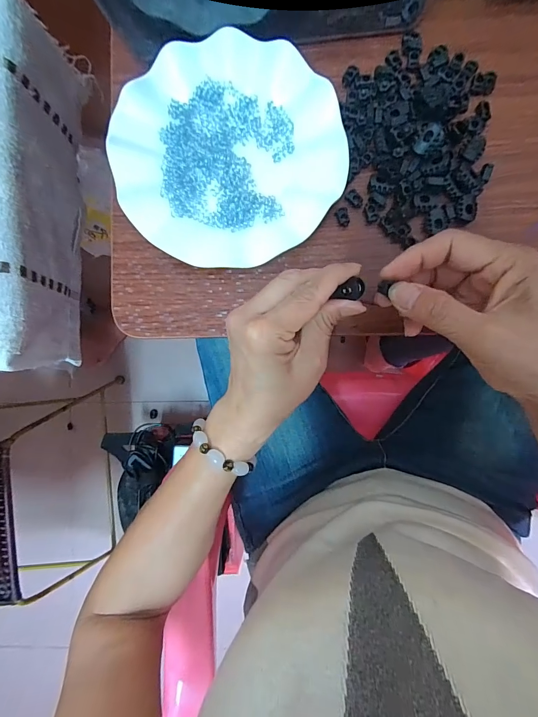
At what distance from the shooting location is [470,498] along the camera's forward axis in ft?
1.281

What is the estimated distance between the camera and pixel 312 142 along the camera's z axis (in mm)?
277

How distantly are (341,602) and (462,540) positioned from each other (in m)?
0.179

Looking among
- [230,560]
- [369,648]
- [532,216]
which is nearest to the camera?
[369,648]

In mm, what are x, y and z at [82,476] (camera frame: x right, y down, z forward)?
(-465, 294, 845)

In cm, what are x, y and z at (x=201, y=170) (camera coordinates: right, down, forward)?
(-5.6, -15.8, 28.3)

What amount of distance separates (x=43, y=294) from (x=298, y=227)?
291 mm

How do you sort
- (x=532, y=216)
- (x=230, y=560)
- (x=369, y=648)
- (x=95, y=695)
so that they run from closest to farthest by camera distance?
(x=369, y=648) < (x=95, y=695) < (x=532, y=216) < (x=230, y=560)

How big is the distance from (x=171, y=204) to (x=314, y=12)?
18.8 cm

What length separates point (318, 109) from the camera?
0.273 m

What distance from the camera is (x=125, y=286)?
29.7 centimetres

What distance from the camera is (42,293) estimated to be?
0.370 meters

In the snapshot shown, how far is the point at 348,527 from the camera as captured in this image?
29.8 cm

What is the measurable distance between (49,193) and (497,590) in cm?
54.4

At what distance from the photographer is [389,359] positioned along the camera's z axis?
69.9 centimetres

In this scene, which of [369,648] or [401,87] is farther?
[401,87]

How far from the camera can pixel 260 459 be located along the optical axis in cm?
40.3

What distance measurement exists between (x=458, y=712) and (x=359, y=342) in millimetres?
660

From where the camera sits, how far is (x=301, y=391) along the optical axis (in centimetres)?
23.4

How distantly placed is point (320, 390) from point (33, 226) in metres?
0.378

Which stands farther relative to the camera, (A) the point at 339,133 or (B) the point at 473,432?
(B) the point at 473,432

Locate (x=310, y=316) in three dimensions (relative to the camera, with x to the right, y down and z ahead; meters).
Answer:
(0.026, -0.026, 0.212)

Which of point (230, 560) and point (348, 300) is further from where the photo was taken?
point (230, 560)
